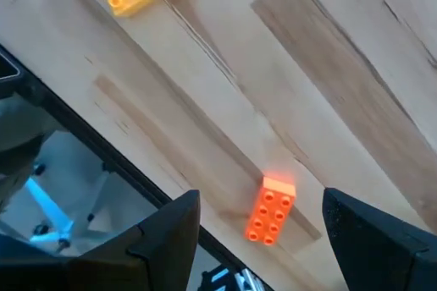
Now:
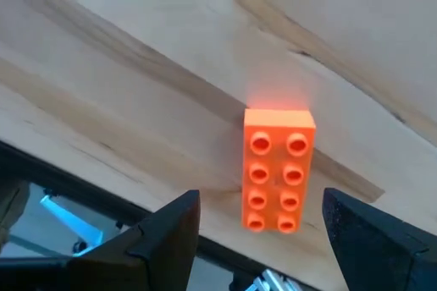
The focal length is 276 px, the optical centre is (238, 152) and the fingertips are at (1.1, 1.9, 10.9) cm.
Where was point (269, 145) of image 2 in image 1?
[272, 199]
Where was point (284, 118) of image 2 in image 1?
[282, 187]
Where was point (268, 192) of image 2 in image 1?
[264, 221]
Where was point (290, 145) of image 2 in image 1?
[281, 201]
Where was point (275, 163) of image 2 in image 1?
[272, 208]
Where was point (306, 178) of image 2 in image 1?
[284, 219]
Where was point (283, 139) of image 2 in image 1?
[279, 198]
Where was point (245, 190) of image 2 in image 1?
[253, 217]
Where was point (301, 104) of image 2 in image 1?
[292, 182]
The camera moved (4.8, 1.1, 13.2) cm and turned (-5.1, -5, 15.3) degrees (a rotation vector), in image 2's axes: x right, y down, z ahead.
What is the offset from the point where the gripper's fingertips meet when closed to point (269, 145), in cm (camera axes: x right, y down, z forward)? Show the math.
Match in image 1: (272, 199)
Lens distortion: small
Without the rotation = (272, 199) rotated by (5.1, 5, -15.3) degrees = (304, 161)
Disparity in x = 304 - 269 = 35 px
Pixels from centre = 304 - 238 = 66 px
Depth = (focal length * move right - pixels from centre * move ahead) / disparity = (276 * 4.8 - 66 * 13.2) / 35 = (1324.8 - 871.2) / 35 = 453.6 / 35 = 13.0 cm
Right of the camera = (x - centre x) * depth / focal length = (269 - 238) * 13.0 / 276 = 1.5 cm
Down from the camera = (y - centre y) * depth / focal length = (145 - 152) * 13.0 / 276 = -0.3 cm
Offset = (right, down, depth) - fingertips = (1.5, -0.3, 13.0) - (1.1, 1.9, 10.9) = (0.4, -2.2, 2.1) cm
Is that point where the fingertips would close? no
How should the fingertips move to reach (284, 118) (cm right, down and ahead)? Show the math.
Match in image 1: (282, 187)
Lens distortion: small
Without the rotation = (282, 187) rotated by (5.1, 5, -15.3) degrees = (311, 147)
Disparity in y = 147 - 118 = 29 px
Pixels from centre = 147 - 152 = -5 px
Depth = (focal length * move down - pixels from centre * move ahead) / disparity = (276 * 1.1 - (-5) * 13.2) / 29 = (303.6 - (-66)) / 29 = 369.6 / 29 = 12.7 cm
Right of the camera = (x - centre x) * depth / focal length = (284 - 238) * 12.7 / 276 = 2.1 cm
Down from the camera = (y - centre y) * depth / focal length = (118 - 152) * 12.7 / 276 = -1.6 cm
Offset = (right, down, depth) - fingertips = (2.1, -1.6, 12.7) - (1.1, 1.9, 10.9) = (1.0, -3.5, 1.8) cm
Is that point where the fingertips would close? no
